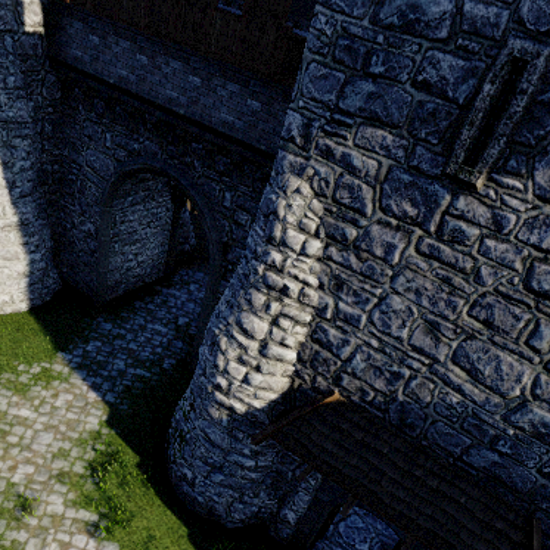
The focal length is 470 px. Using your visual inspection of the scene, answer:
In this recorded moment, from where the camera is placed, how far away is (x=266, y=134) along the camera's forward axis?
478 inches

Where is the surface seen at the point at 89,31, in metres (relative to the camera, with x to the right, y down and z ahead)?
(-5.34, -6.85, 14.04)

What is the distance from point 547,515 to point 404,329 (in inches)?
165

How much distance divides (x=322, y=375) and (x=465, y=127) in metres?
5.35

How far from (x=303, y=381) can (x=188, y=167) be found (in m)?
7.54

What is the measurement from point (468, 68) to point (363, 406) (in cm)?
621

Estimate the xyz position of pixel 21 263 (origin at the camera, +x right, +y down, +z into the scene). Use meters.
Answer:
(-9.12, -0.37, 16.58)

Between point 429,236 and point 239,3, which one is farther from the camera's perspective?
point 239,3

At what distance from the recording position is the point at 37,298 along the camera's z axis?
17535mm

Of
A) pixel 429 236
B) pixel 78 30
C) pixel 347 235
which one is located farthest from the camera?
pixel 78 30

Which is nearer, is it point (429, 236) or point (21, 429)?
point (429, 236)

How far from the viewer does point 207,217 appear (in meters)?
14.3

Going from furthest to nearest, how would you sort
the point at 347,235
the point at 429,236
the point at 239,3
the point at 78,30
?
1. the point at 239,3
2. the point at 78,30
3. the point at 347,235
4. the point at 429,236

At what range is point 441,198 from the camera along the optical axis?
305 inches

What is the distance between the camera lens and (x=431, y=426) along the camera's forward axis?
9.03 m

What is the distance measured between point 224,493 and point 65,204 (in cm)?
1226

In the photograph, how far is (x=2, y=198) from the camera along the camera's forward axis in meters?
15.2

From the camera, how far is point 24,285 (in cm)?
1691

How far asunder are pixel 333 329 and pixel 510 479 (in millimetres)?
4215

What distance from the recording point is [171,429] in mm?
13101

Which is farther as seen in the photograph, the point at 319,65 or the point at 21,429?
the point at 21,429

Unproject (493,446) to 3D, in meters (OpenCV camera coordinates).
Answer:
(3.95, 3.14, 8.50)

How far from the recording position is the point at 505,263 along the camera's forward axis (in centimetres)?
755
